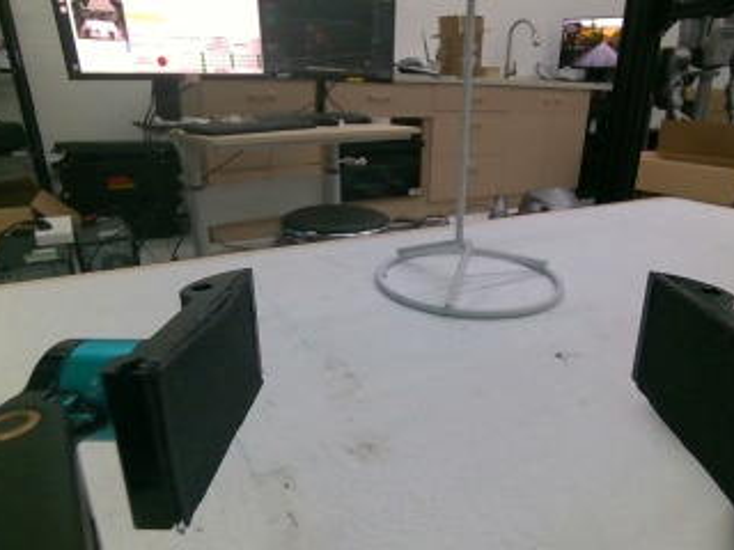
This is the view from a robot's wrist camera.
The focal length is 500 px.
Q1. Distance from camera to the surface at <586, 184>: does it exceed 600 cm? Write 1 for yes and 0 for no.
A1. 0

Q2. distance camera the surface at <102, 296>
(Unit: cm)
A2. about 33.0 cm

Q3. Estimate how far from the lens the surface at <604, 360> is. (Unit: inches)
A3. about 10.1 in

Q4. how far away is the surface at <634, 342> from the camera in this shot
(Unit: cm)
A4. about 27.7 cm

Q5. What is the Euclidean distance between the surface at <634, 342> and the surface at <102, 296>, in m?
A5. about 0.330 m

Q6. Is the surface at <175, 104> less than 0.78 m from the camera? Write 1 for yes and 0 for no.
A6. 0

